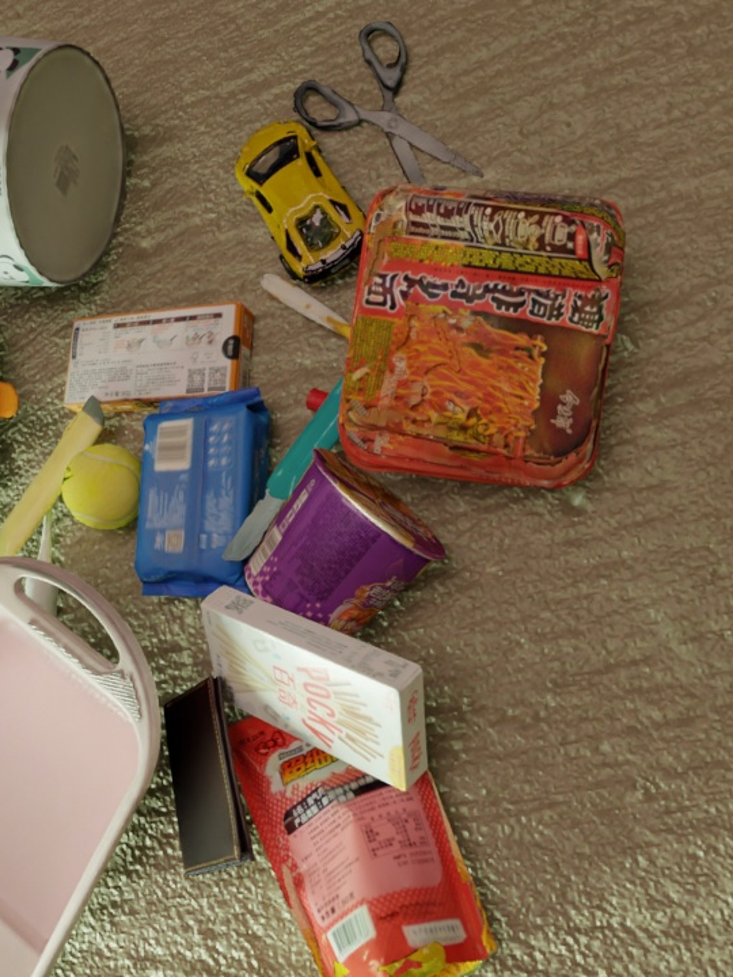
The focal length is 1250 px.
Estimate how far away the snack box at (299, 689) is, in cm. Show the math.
Opposite edges: (203, 629), (425, 732)
True span across the line of sight ~ 15.5 cm
Span in pixels = sqrt((425 - 203)**2 + (732 - 629)**2) = 245 px
Distance = focal length * true span / span in pixels = 1250 * 15.5 / 245 = 79.1 cm
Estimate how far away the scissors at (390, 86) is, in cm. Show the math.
Opposite edges: (381, 21), (473, 175)
True span across the line of sight ~ 13.6 cm
Span in pixels = sqrt((473 - 381)**2 + (175 - 21)**2) = 179 px
Distance = focal length * true span / span in pixels = 1250 * 13.6 / 179 = 95.0 cm
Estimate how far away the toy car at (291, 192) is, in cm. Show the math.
Opposite edges: (253, 133), (342, 269)
True span across the line of sight ~ 12.3 cm
Span in pixels = sqrt((342 - 253)**2 + (269 - 133)**2) = 163 px
Distance = focal length * true span / span in pixels = 1250 * 12.3 / 163 = 94.3 cm
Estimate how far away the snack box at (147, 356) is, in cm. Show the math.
Opposite edges: (66, 368), (252, 349)
True span across the line of sight ~ 14.6 cm
Span in pixels = sqrt((252 - 66)**2 + (368 - 349)**2) = 187 px
Distance = focal length * true span / span in pixels = 1250 * 14.6 / 187 = 97.6 cm
